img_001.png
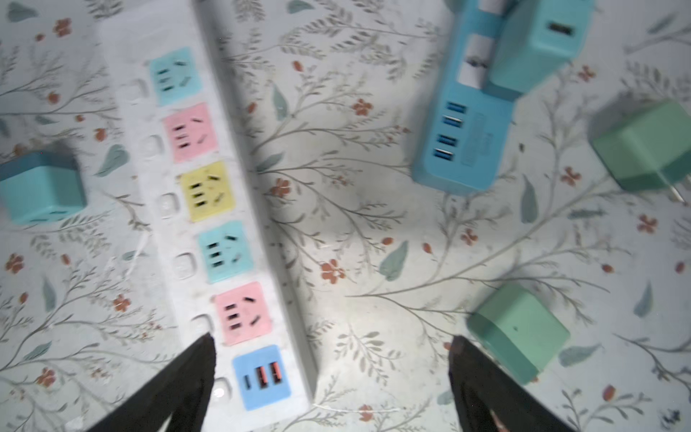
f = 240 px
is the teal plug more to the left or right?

right

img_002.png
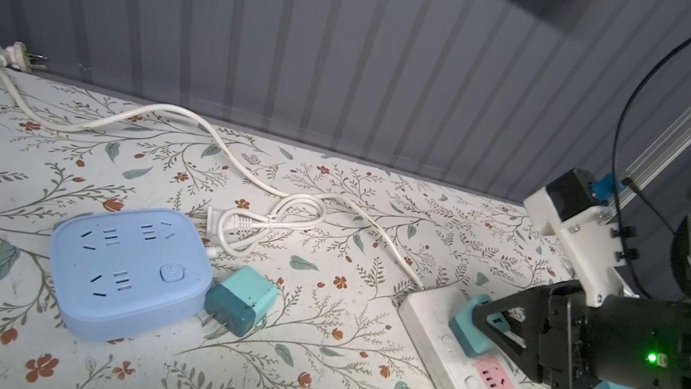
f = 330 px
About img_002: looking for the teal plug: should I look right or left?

left

